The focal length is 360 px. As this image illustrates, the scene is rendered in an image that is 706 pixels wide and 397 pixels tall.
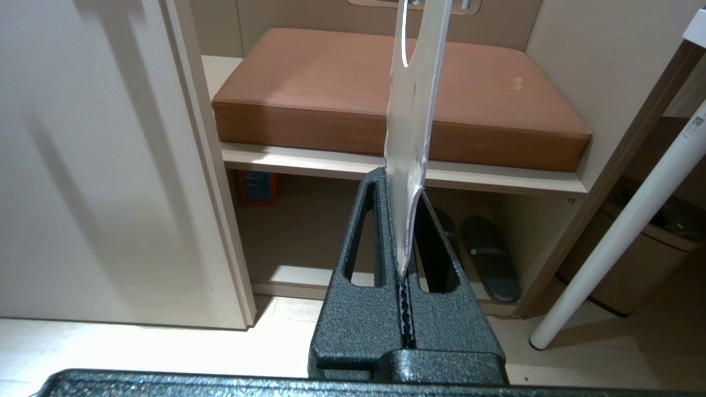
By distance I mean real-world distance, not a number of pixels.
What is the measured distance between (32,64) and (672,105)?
0.894m

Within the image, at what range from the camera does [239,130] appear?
669 millimetres

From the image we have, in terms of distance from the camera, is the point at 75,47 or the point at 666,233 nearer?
the point at 75,47

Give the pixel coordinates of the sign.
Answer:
[411,127]

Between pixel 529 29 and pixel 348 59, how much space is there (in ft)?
1.667

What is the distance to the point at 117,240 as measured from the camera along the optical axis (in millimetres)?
653

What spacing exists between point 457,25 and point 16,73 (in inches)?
35.71

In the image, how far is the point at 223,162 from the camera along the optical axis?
0.593m

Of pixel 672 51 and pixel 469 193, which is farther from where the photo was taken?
pixel 469 193

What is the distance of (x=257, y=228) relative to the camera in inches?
39.75

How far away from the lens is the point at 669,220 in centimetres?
78.5

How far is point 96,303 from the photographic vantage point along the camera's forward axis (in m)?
0.788

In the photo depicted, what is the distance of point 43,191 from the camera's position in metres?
0.582

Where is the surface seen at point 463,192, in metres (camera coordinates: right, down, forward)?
(0.354, -0.032, 1.158)

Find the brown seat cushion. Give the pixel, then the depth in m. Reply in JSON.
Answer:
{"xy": [309, 94], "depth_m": 0.658}

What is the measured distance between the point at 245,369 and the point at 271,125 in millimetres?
537

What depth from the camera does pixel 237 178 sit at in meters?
1.015

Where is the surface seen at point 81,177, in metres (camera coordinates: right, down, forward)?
(-0.438, -0.040, 0.562)

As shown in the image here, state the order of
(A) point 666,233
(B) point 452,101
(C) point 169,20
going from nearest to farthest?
1. (C) point 169,20
2. (B) point 452,101
3. (A) point 666,233
